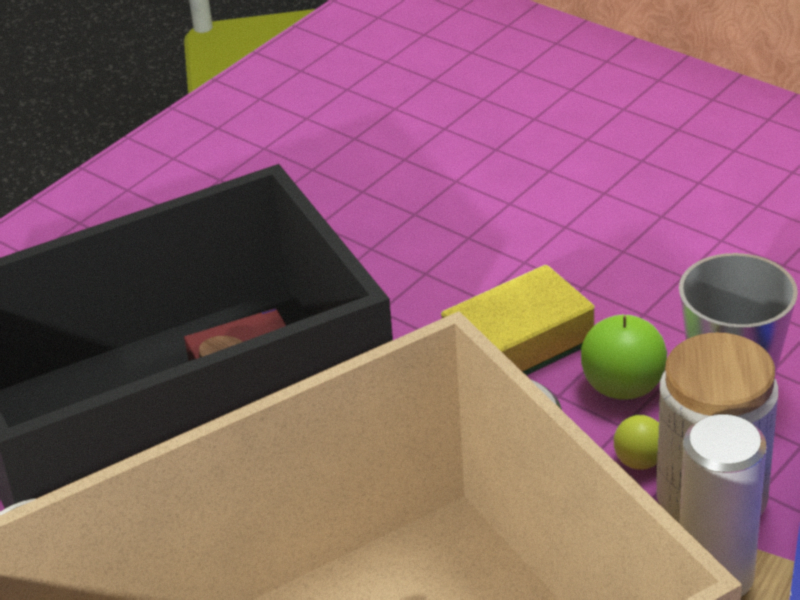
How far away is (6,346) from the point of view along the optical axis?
147.3cm

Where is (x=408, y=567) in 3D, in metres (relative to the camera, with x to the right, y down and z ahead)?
(0.006, 0.189, 1.322)

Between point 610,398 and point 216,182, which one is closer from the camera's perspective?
point 610,398

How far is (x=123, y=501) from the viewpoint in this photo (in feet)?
3.900

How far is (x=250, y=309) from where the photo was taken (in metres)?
1.554

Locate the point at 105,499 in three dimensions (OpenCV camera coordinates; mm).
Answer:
(-186, 126, 1179)

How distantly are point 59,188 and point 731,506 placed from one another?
760 mm

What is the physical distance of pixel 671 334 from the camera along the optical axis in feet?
4.928

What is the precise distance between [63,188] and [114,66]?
6.345 feet

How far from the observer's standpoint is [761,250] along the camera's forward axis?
1.578 meters

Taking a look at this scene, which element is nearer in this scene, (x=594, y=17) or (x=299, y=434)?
(x=299, y=434)

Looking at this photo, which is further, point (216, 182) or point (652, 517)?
point (216, 182)

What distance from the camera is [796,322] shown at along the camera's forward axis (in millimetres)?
1504

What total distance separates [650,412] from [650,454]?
7.6 cm

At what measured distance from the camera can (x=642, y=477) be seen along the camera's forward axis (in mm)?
1381

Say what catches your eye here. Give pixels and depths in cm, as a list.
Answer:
- sponge (531, 318): 146.6 cm

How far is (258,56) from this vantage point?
6.116 ft

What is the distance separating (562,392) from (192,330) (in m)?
0.312
